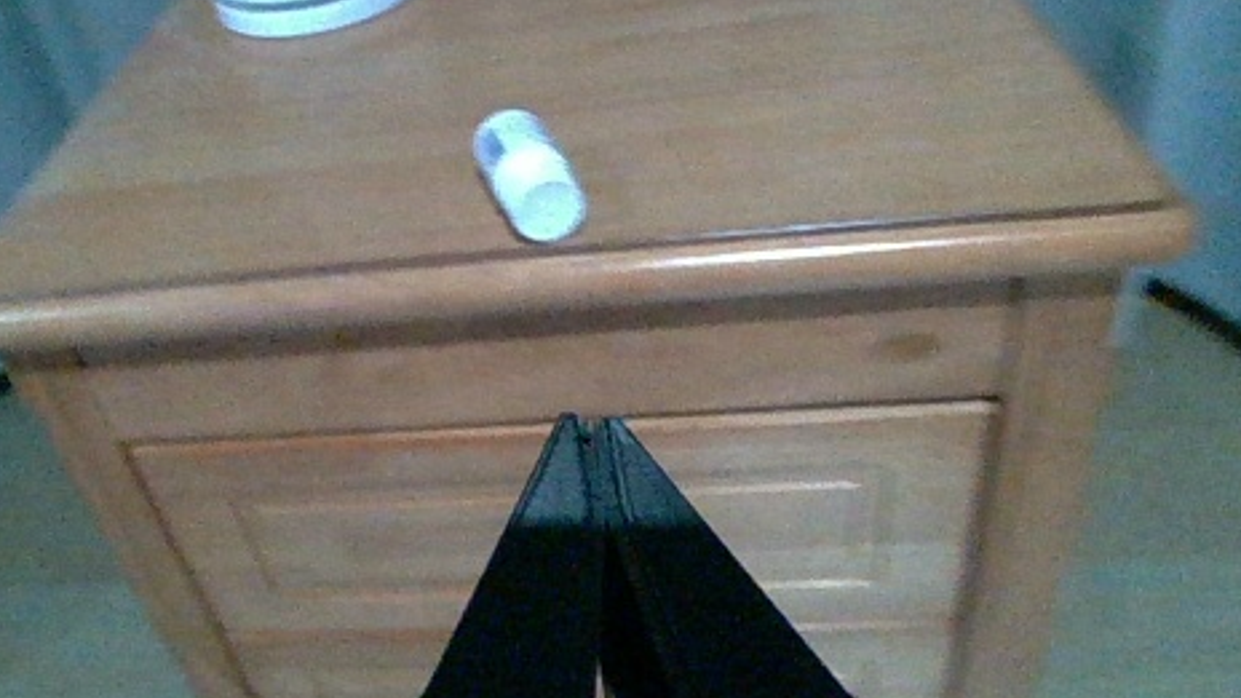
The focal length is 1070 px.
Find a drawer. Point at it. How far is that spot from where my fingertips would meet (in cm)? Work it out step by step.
Where the fingertips would meet: at (579, 455), depth ≈ 10.0 cm
Drawer: at (873, 349), depth ≈ 41.6 cm
Ahead = object depth - fingertip depth = 41.6 - 10.0 = 31.6 cm
Right of the fingertips ≈ 14.0 cm
Down from the fingertips ≈ 3.0 cm
Total distance = √(ahead² + right² + down²) = √(31.6² + 14.0² + 3.0²) = 34.7 cm
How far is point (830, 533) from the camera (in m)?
0.482
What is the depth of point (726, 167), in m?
0.418
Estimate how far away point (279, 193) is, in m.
0.464
